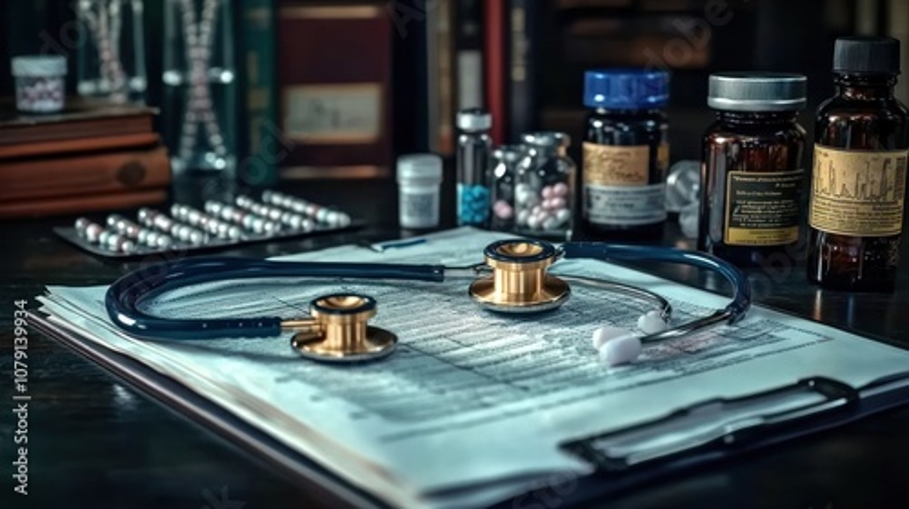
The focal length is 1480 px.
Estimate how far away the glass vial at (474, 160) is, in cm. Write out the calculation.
Endpoints: (474, 107), (474, 226)
Physical size ≈ 9.5 cm
Size in the image = 226 − 107 = 119 px
Depth = focal length × physical size ÷ size in the image = 1480 × 9.5 ÷ 119 = 118.2 cm
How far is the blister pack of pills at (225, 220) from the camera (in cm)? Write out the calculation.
Endpoints: (71, 243), (332, 208)
Physical size ≈ 20.6 cm
Size in the image = √((332 − 71)² + (243 − 208)²) = 263 px
Depth = focal length × physical size ÷ size in the image = 1480 × 20.6 ÷ 263 = 115.9 cm
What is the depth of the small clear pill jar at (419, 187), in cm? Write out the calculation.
Endpoints: (419, 153), (419, 228)
Physical size ≈ 6.0 cm
Size in the image = 228 − 153 = 75 px
Depth = focal length × physical size ÷ size in the image = 1480 × 6.0 ÷ 75 = 118.4 cm
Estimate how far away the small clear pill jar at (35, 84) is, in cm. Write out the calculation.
Endpoints: (39, 55), (39, 112)
Physical size ≈ 4.8 cm
Size in the image = 112 − 55 = 57 px
Depth = focal length × physical size ÷ size in the image = 1480 × 4.8 ÷ 57 = 124.6 cm
